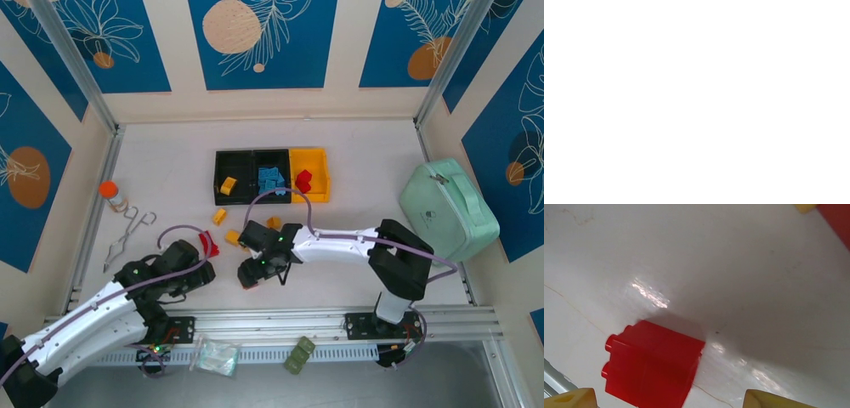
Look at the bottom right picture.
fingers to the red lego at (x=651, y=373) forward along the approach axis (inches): 0.3
